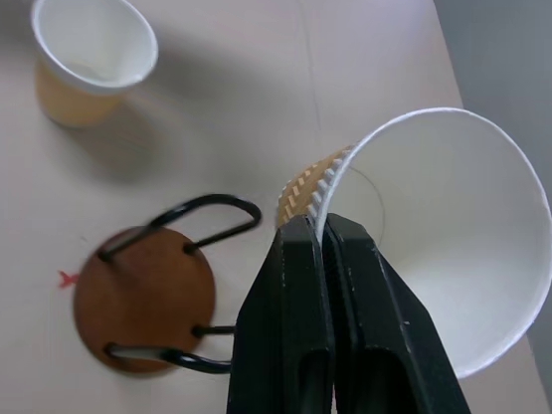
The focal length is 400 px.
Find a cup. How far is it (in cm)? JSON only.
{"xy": [95, 41], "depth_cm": 29.2}
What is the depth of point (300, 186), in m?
0.12
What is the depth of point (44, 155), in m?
0.30
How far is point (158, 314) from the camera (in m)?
0.30
